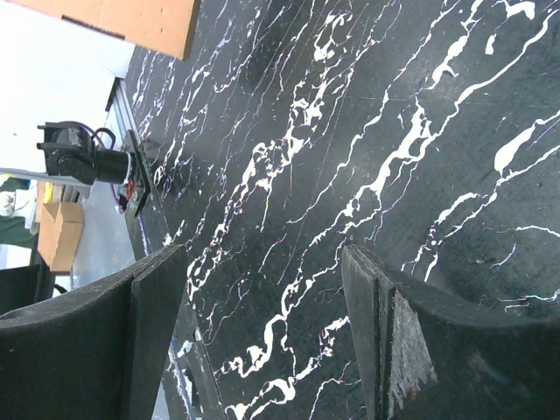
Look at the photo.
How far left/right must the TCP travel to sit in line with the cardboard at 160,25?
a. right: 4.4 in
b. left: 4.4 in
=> b. left: 4.4 in
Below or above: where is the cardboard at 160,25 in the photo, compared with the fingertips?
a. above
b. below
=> a. above
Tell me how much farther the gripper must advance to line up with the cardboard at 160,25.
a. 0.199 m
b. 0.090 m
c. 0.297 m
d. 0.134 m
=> c. 0.297 m
